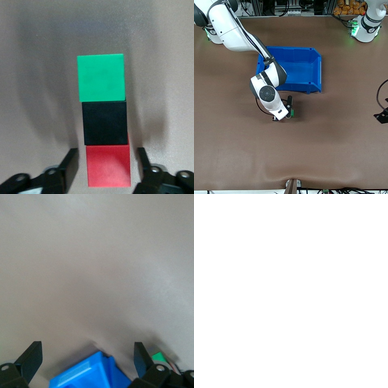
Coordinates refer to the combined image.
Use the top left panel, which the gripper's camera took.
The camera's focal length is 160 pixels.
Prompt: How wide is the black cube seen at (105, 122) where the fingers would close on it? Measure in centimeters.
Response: Around 3.2 centimeters.

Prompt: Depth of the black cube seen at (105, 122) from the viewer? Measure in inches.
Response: Around 4.5 inches.

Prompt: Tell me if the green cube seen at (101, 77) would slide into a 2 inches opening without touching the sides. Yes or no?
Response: Yes.

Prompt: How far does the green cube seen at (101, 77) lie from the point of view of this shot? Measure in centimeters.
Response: Around 11.0 centimeters.

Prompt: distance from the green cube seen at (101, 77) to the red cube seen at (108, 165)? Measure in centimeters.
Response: Around 6.6 centimeters.

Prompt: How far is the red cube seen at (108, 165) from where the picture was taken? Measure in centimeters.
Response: Around 11.7 centimeters.

